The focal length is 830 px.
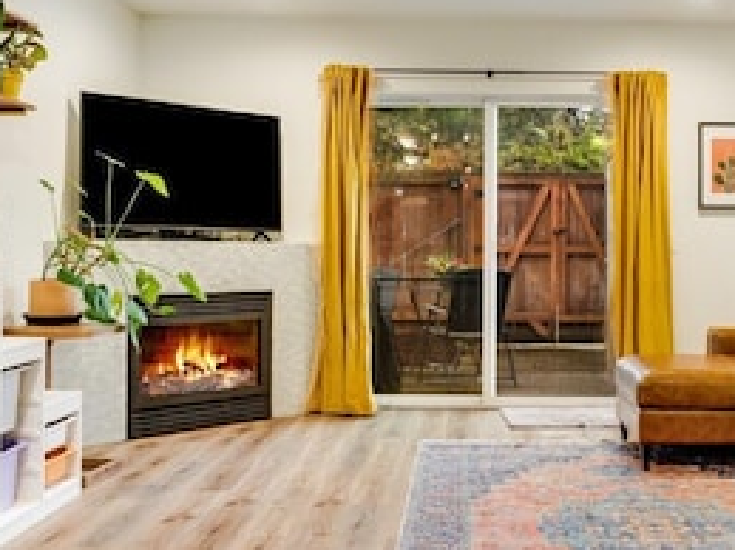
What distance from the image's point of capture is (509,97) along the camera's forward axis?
218 inches

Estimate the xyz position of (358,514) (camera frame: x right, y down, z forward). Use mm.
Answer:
(-8, 994, 3574)

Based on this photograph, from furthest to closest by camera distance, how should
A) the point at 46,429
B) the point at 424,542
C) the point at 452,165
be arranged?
the point at 452,165, the point at 46,429, the point at 424,542

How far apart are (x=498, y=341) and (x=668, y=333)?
3.78 feet

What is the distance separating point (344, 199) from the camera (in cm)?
554

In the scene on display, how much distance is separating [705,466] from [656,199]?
1.94m

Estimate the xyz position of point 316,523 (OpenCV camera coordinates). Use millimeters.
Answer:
(-178, 995, 3486)

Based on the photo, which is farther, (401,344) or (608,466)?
(401,344)

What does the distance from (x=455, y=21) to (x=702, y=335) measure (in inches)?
107

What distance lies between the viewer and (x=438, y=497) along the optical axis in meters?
3.75

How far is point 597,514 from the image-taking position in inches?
134

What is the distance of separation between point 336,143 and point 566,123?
158 cm

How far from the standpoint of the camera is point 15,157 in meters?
4.37

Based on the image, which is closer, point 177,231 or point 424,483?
point 424,483

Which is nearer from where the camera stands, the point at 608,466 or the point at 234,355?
the point at 608,466

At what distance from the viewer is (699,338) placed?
5.43 meters

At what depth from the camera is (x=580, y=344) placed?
5639mm

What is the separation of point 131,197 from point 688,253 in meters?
3.57

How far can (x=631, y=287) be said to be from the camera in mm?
5294

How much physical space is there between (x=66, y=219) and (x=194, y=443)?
1449 millimetres

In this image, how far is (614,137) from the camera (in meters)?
5.34

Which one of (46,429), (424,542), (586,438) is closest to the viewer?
(424,542)

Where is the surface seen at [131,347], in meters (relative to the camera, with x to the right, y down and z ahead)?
(-1.31, 0.40, 5.05)
